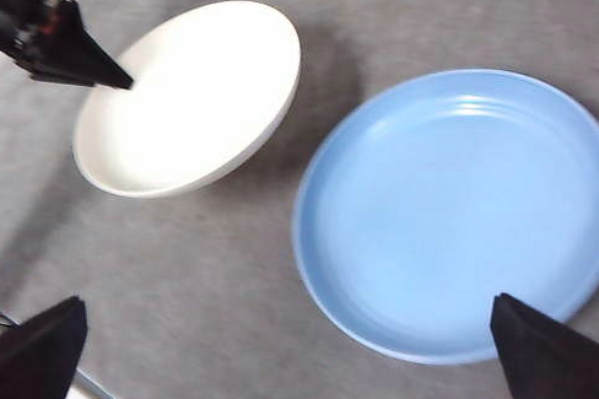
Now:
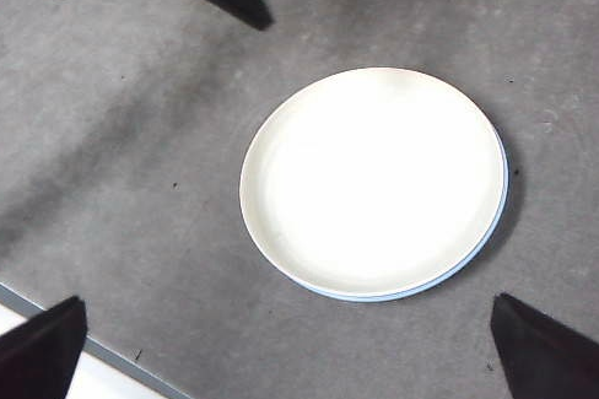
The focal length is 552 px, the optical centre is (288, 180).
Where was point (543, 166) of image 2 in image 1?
out of view
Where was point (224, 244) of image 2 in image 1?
[253, 289]
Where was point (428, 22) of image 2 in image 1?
[486, 3]
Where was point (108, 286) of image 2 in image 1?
[133, 338]
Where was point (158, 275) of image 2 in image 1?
[184, 326]
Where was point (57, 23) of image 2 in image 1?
hidden
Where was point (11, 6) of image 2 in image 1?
hidden
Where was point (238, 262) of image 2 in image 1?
[269, 311]
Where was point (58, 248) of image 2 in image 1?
[84, 293]
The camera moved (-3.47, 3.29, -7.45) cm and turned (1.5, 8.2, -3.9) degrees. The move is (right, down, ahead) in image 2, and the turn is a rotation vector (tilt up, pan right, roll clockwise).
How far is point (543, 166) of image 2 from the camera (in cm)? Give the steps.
Match in image 1: out of view, so can't triangulate
Depth by eye ≈ 42.0 cm
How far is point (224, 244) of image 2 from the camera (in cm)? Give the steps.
Match in image 1: (253, 289)
Lens distortion: small
Corrected for the turn = (253, 289) rotated by (-1.5, -8.2, 3.9) degrees = (164, 301)
Disparity in x = 164 - 224 = -60 px
Pixels from centre = 164 - 288 = -124 px
Depth = (focal length × move right - pixels from centre × move ahead) / disparity = (552 × (-3.47) - (-124) × (-7.45)) / (-60) = (-1915.44 - 923.8) / (-60) = -2839.24 / (-60) = 47.3 cm
